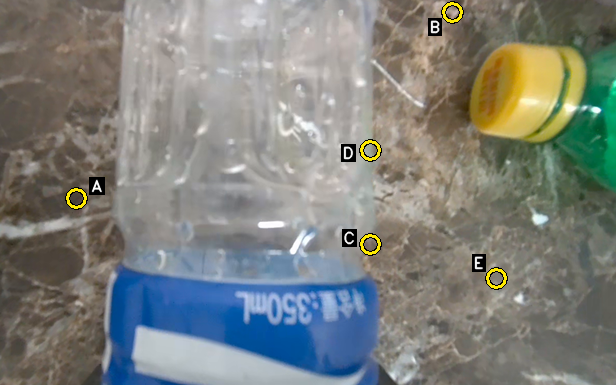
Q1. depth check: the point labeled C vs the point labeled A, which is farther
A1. The point labeled C sits farther back.

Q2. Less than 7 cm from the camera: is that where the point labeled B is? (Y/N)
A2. N.

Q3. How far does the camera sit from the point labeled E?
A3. It's about 15.4 cm away.

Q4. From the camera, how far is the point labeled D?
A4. Depth: 13.7 cm.

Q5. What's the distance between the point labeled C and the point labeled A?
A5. Looks like 10.5 cm.

